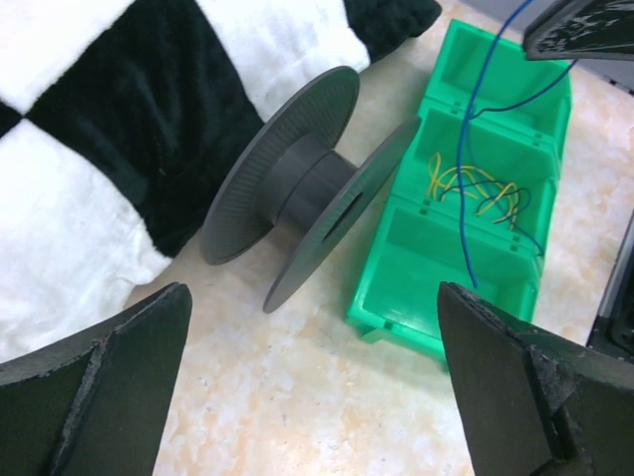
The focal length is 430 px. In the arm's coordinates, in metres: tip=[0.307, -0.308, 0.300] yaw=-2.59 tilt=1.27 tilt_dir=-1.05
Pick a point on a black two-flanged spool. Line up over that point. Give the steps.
Black two-flanged spool: pixel (292, 187)
Going straight down, the gripper lands at: (289, 373)
Error right in the picture ≈ -0.004 m
Error up in the picture ≈ 0.123 m
Picture right, in the arm's axes = (cos(yaw), sin(yaw)) = (cos(-2.59), sin(-2.59)) = (-0.852, -0.524)
Picture up, in the arm's axes = (-sin(yaw), cos(yaw)) = (0.524, -0.852)
Move = error right × picture right + error up × picture up = -0.004 × (-0.852, -0.524) + 0.123 × (0.524, -0.852) = (0.068, -0.103) m
New position = tip + move = (0.307, -0.308) + (0.068, -0.103) = (0.375, -0.411) m
Length of the move = √(0.068² + (-0.103)²) = 0.123 m
Already lined up (within 0.02 m)? 0.123 ≥ 0.02, so no
